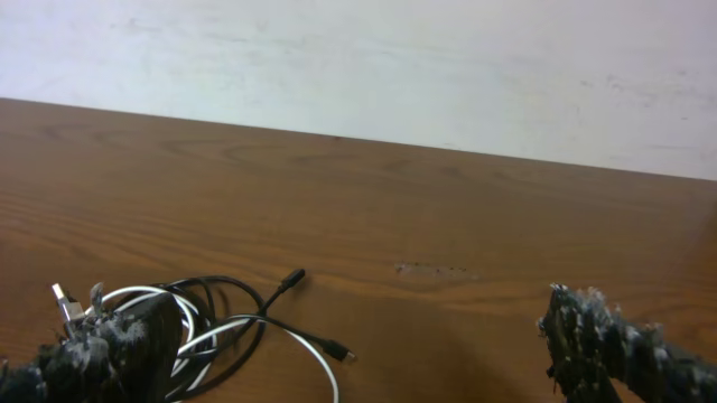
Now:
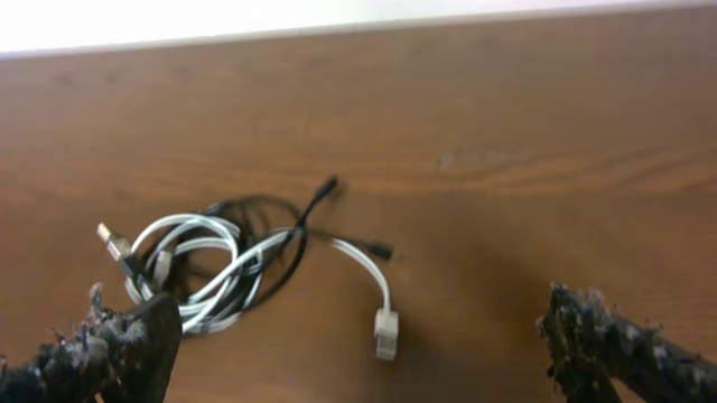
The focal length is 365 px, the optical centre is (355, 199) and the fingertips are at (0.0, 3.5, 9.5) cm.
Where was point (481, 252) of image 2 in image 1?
[428, 363]
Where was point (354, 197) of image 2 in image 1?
[317, 292]
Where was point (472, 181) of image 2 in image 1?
[426, 292]
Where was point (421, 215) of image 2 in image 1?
[377, 319]
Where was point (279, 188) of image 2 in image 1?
[244, 273]
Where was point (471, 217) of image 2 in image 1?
[422, 327]
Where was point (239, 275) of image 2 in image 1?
[188, 359]
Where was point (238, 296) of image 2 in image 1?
[183, 381]
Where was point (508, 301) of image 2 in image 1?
out of view
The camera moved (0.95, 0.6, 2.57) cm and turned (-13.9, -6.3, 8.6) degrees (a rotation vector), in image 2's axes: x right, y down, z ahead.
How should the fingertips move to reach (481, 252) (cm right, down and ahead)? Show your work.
Match in image 1: (428, 363)
Lens distortion: small
Without the rotation = (428, 363) rotated by (13.9, 6.3, -8.6) degrees = (481, 254)
Parallax in y = 254 - 252 = 2 px, too small to triangulate
Depth ≈ 25.6 cm
Right of the camera = (x - centre x) × depth / focal length = (481 - 355) × 25.6 / 365 = 8.8 cm
Down from the camera = (y - centre y) × depth / focal length = (252 - 199) × 25.6 / 365 = 3.7 cm
From the fingertips = (right, down, depth) - fingertips = (8.8, 3.7, 25.6) - (0.0, 3.5, 9.5) = (8.8, 0.2, 16.1) cm
Is that point where the fingertips would close? no
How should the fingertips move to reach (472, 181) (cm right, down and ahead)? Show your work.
Match in image 1: (426, 292)
Lens distortion: small
Without the rotation = (426, 292) rotated by (13.9, 6.3, -8.6) degrees = (473, 189)
Parallax in y = 189 - 181 = 8 px, too small to triangulate
Depth ≈ 30.1 cm
Right of the camera = (x - centre x) × depth / focal length = (472 - 355) × 30.1 / 365 = 9.6 cm
Down from the camera = (y - centre y) × depth / focal length = (181 - 199) × 30.1 / 365 = -1.5 cm
From the fingertips = (right, down, depth) - fingertips = (9.6, -1.5, 30.1) - (0.0, 3.5, 9.5) = (9.6, -5.0, 20.6) cm
Is that point where the fingertips would close? no
